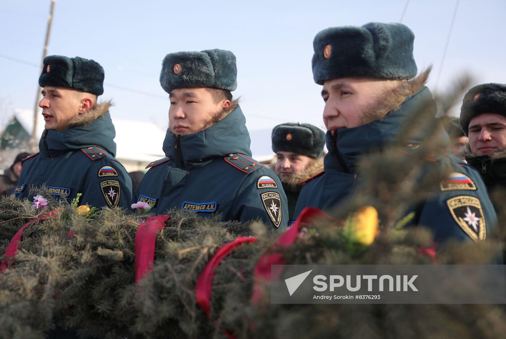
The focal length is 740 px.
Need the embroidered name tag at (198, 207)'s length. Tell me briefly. 12 cm end to end.
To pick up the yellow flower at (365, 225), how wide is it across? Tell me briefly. Roughly 6 cm.
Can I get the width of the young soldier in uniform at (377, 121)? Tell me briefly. I'd say 49 cm.
